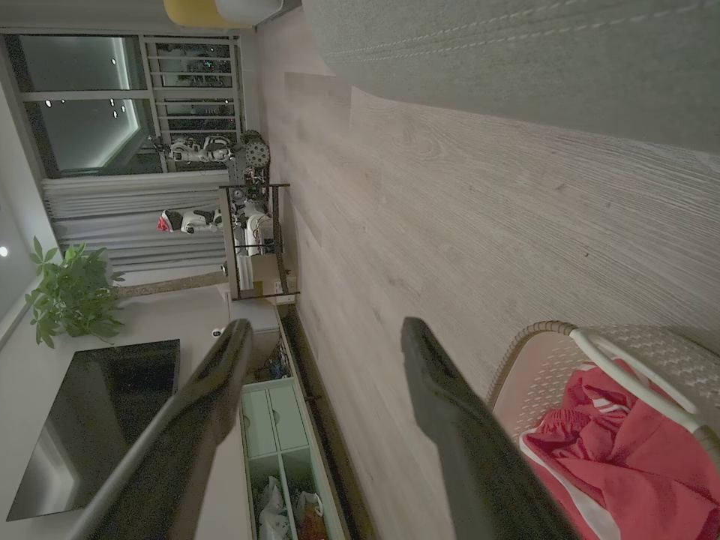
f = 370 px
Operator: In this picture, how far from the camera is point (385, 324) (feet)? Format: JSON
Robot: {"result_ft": 4.1}
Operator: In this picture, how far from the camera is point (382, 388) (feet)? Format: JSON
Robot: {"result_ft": 4.4}
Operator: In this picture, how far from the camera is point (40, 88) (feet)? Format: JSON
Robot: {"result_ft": 10.4}
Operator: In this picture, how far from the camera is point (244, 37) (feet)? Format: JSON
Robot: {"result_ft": 11.0}
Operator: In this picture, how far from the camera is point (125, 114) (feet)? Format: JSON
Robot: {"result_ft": 11.5}
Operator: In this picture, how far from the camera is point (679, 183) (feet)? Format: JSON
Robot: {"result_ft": 1.4}
